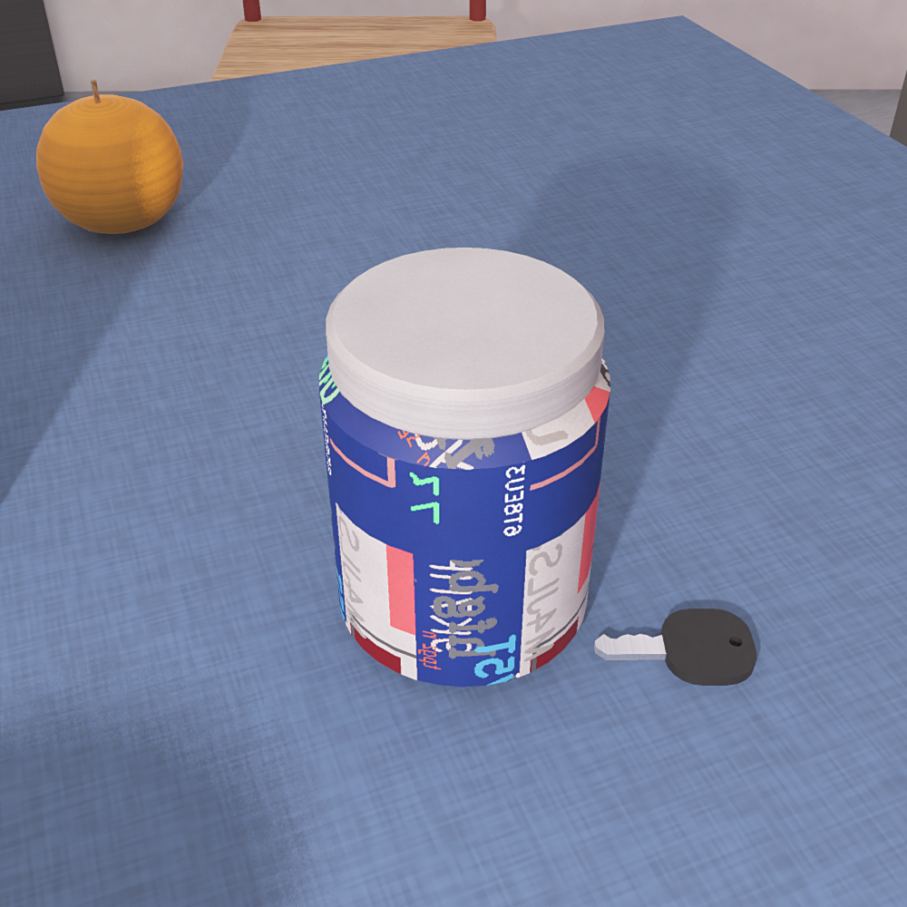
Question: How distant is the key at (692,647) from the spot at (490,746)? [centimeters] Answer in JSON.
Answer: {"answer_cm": 7}

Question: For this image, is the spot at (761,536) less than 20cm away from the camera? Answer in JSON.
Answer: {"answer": false}

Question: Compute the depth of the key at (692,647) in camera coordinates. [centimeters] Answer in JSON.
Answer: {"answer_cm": 33}

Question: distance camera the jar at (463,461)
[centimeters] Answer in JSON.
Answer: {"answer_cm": 27}

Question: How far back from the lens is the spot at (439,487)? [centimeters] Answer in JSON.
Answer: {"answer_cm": 27}

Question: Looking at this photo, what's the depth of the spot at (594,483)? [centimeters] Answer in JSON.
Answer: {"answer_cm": 30}

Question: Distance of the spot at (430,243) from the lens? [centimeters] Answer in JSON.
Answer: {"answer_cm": 53}

